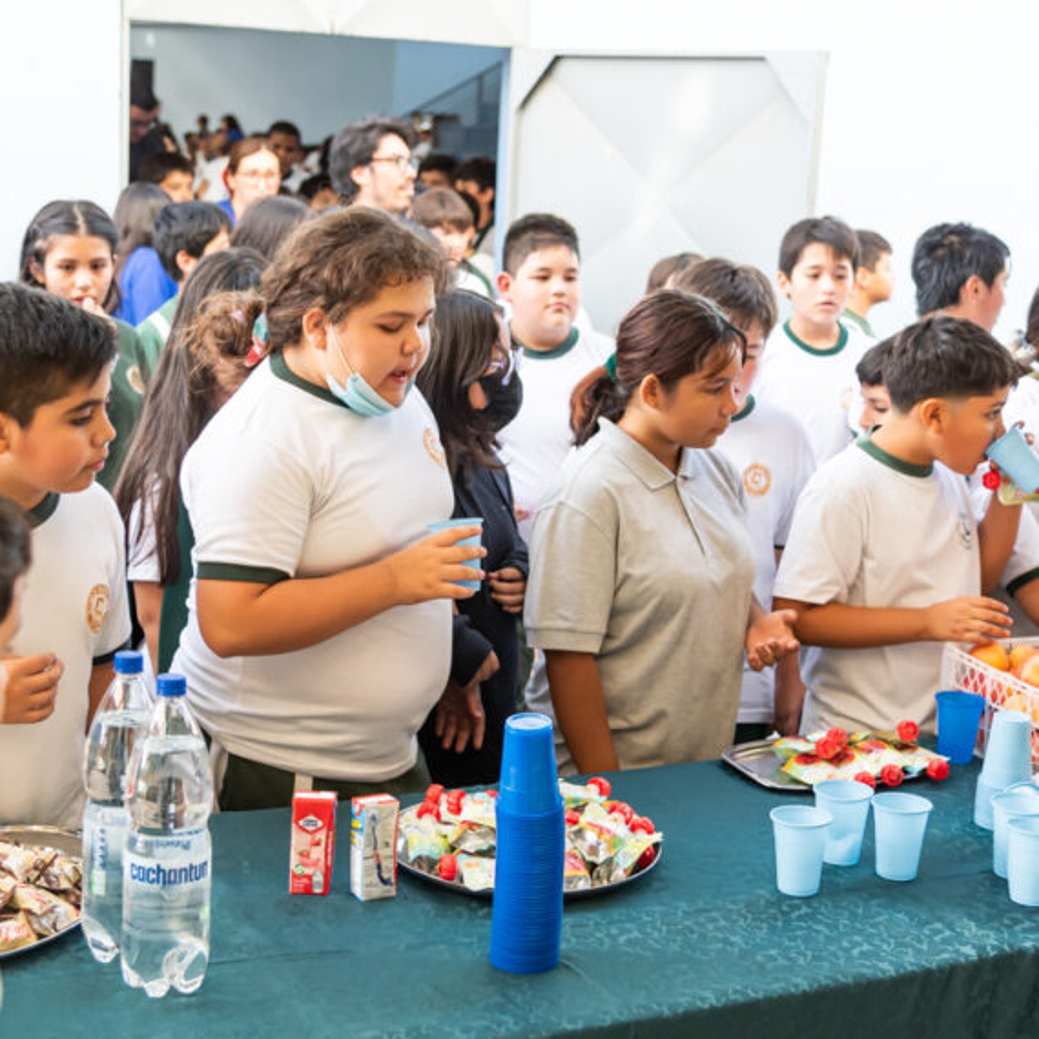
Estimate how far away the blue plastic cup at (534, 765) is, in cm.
146.7
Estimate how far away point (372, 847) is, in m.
1.655
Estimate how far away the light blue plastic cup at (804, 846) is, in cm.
173.3
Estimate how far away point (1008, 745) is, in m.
1.983
